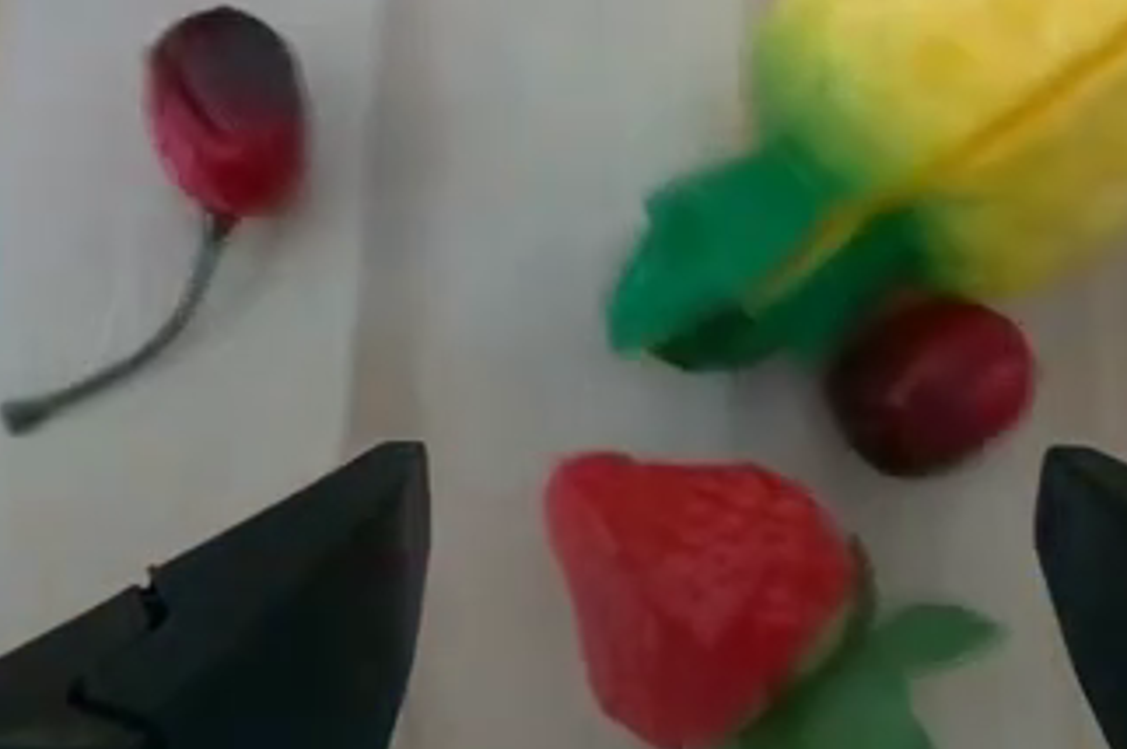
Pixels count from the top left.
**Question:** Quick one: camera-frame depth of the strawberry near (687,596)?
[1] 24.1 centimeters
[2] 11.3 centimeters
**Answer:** [2] 11.3 centimeters

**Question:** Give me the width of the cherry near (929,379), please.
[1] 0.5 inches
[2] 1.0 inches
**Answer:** [2] 1.0 inches

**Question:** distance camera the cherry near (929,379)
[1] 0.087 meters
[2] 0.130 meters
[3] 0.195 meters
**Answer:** [2] 0.130 meters

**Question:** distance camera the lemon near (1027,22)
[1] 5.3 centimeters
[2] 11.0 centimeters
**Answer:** [2] 11.0 centimeters

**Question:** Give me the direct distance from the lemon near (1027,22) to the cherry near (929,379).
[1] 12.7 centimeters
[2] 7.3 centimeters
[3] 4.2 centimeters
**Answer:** [3] 4.2 centimeters

